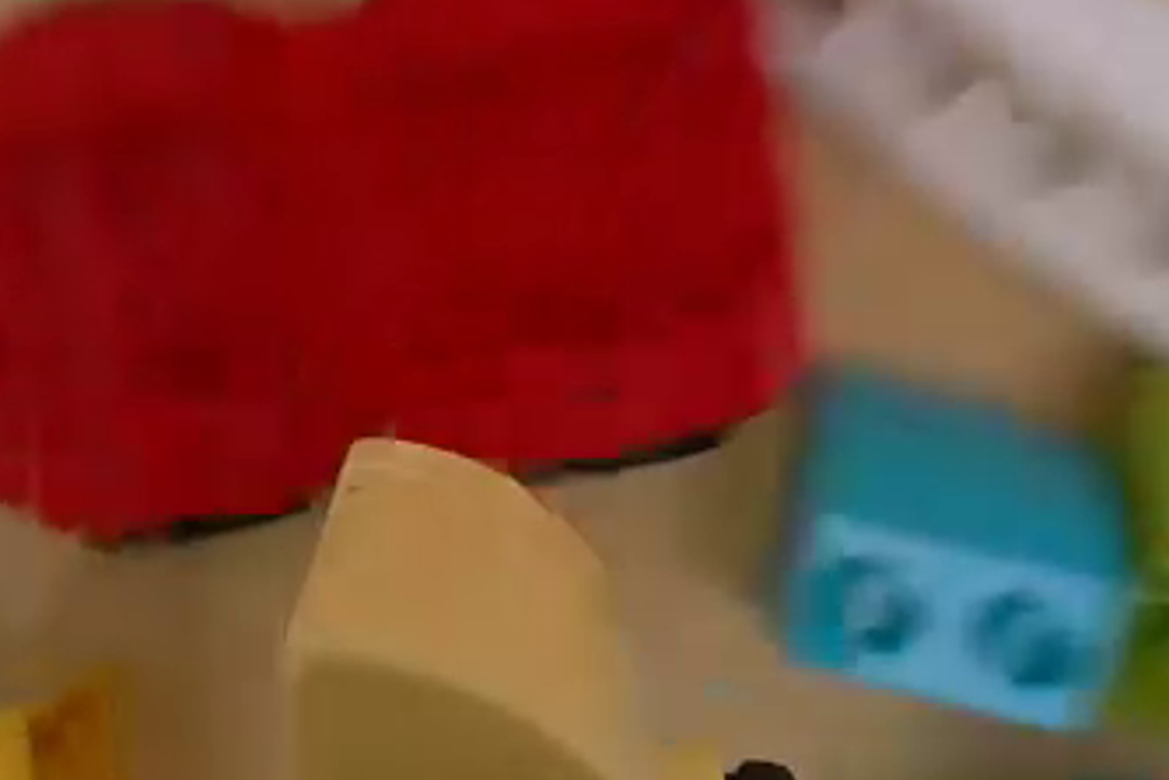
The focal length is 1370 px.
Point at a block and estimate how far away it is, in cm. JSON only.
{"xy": [964, 536], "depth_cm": 14.3}
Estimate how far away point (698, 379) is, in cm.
14.5
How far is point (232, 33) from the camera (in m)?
0.151
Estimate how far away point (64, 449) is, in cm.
15.3
